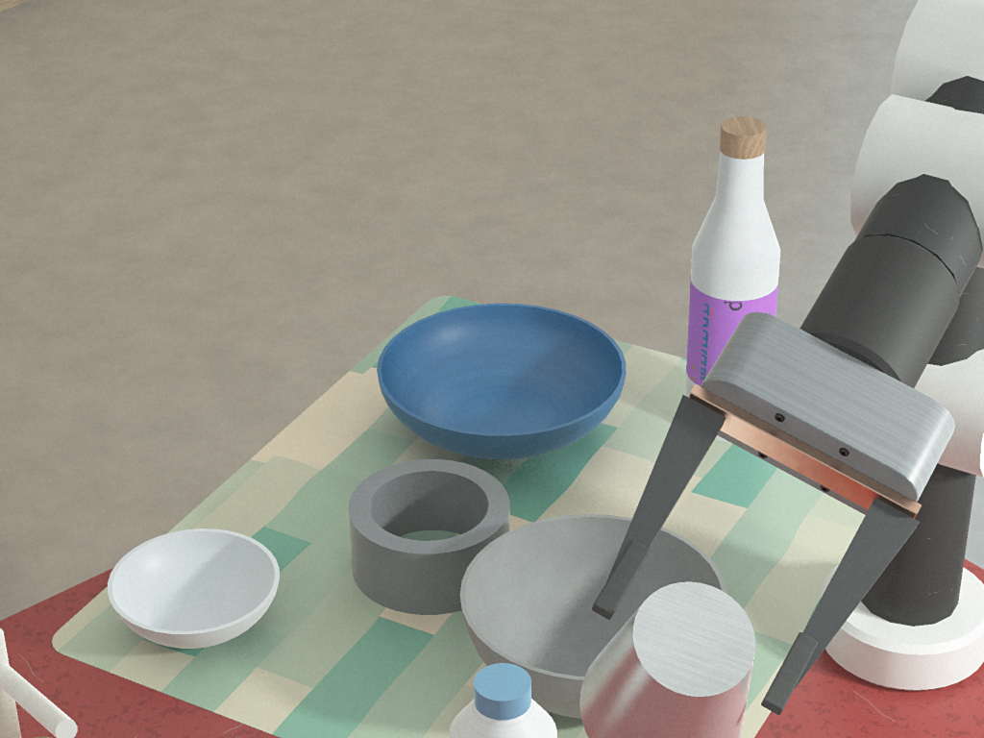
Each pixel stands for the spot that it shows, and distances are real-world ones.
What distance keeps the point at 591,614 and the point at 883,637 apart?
0.181 meters

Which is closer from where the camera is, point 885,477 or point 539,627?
point 885,477

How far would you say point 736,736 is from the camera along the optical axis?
951mm

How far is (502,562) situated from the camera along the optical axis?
4.217 feet

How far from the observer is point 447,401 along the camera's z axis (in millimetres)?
1520

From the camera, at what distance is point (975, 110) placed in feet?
3.559

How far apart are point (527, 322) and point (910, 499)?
1.964ft

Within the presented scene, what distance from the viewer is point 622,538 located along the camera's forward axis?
4.272 ft

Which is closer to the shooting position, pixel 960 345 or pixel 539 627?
pixel 960 345

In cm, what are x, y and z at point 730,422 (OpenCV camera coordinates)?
(11.4, 2.6, 100.6)

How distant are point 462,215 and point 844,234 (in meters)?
0.567

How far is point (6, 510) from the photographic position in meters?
2.521

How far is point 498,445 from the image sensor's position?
4.630ft

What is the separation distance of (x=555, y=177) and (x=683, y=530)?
1.906m

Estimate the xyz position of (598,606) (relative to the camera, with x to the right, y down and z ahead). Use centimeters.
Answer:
(4.8, 10.7, 94.7)

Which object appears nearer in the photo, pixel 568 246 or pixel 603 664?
pixel 603 664

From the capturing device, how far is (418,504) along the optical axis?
138.3cm

